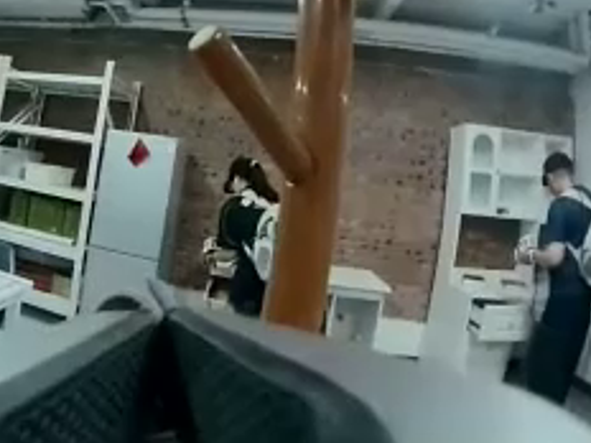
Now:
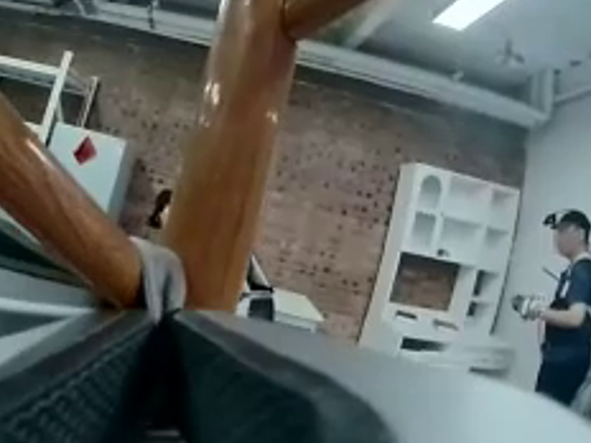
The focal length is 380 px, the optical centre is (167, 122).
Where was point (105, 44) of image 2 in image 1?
[143, 49]
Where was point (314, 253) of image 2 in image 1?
[374, 227]
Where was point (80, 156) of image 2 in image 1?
[134, 159]
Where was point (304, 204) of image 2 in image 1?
[358, 180]
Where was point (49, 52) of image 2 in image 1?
[91, 64]
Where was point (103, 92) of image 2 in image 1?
[147, 95]
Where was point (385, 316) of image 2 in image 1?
[453, 282]
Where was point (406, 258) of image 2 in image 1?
[466, 220]
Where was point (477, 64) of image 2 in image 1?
[511, 16]
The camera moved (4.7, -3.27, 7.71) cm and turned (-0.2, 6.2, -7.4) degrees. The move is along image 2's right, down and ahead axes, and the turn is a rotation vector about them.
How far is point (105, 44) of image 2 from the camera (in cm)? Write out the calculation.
In image 1: (143, 49)
Lens distortion: small
Without the rotation = (143, 49) rotated by (0.2, -6.2, 7.4) degrees = (111, 42)
Parallax in x = 111 - 105 = 6 px, too small to triangulate
Depth ~ 310.3 cm
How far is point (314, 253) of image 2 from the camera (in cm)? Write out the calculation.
In image 1: (374, 227)
Lens distortion: too large to triangulate
Depth ~ 267.1 cm
